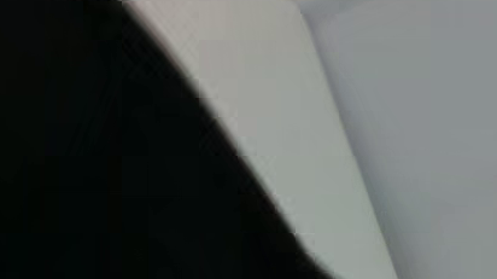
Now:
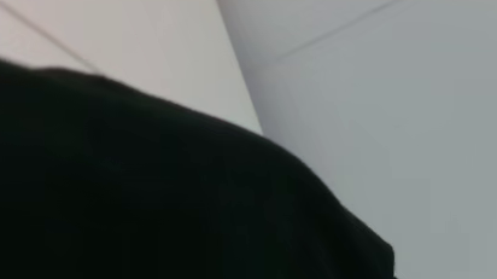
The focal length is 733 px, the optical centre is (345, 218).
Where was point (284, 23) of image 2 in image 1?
[411, 188]
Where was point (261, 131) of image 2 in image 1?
out of view
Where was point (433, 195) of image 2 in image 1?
out of view
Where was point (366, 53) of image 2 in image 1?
[482, 213]
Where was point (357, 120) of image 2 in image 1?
[477, 271]
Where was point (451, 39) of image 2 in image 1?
out of view
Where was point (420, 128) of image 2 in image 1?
out of view
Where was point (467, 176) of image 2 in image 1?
out of view
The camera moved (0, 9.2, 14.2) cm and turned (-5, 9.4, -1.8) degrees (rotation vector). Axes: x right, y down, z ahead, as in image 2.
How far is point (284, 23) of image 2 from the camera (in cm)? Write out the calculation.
Match in image 1: (411, 188)
Lens distortion: small
Without the rotation = (411, 188) rotated by (5, -9.4, 1.8) degrees = (292, 124)
Shift in y = 124 − 23 = 101 px
Pixels from centre = 124 − 218 = -94 px
Depth = (focal length × move down − pixels from centre × move ahead) / shift = (733 × 9.2 − (-94) × 14.2) / 101 = (6743.6 − (-1334.8)) / 101 = 8078.4 / 101 = 80.0 cm
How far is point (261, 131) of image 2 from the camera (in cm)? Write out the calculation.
Match in image 1: out of view, so can't triangulate
Depth ≈ 76.7 cm
